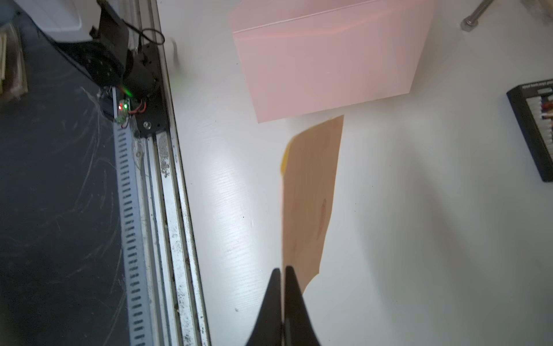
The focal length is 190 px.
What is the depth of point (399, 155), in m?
0.317
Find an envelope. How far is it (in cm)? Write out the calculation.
Position in the image: (327, 54)
Endpoints: (240, 61), (418, 61)
Size in the image = 418 − 240 = 178 px
Real size ≈ 22.5 cm
Depth = focal length × real size / size in the image = 190 × 22.5 / 178 = 24.0 cm
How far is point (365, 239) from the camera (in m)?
0.300
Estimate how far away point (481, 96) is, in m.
0.317
